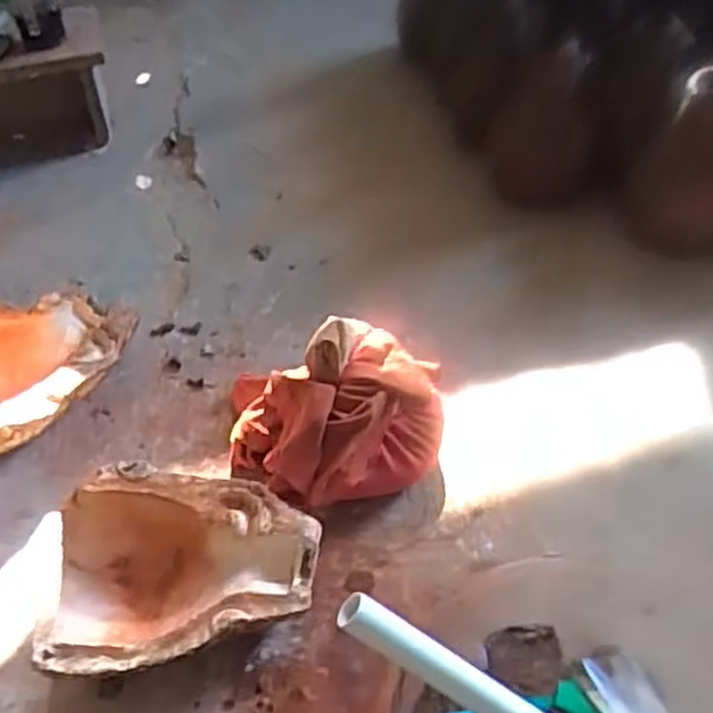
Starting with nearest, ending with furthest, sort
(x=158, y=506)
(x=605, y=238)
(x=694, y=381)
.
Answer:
(x=158, y=506), (x=694, y=381), (x=605, y=238)

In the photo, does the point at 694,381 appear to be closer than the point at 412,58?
Yes

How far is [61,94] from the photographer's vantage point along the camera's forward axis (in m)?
1.183

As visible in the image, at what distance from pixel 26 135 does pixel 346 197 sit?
52.2 centimetres

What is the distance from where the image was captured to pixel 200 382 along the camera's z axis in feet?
2.975

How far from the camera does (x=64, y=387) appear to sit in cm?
80.4

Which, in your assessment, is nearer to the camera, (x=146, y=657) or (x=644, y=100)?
(x=146, y=657)

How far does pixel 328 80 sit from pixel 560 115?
342 millimetres

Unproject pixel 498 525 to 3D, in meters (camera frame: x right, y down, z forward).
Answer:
(0.131, 0.157, 0.741)

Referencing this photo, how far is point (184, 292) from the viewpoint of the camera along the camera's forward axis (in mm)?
1020

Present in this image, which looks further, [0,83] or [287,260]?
[0,83]

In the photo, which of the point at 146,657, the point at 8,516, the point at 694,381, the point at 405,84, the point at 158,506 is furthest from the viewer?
the point at 405,84

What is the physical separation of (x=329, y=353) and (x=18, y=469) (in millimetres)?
376

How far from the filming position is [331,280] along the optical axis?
0.997 m

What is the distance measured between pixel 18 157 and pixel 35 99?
13.7cm

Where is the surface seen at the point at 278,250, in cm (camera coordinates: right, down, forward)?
(-10.4, -13.9, 105.7)

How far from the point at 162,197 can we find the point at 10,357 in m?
0.379

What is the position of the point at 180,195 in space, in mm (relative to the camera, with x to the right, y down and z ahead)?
(-256, -234, 1161)

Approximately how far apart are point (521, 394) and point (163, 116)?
0.817 metres

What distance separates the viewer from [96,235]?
3.625ft

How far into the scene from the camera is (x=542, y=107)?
1.134 meters

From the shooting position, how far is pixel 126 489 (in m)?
0.705

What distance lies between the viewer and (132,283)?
1.032 metres
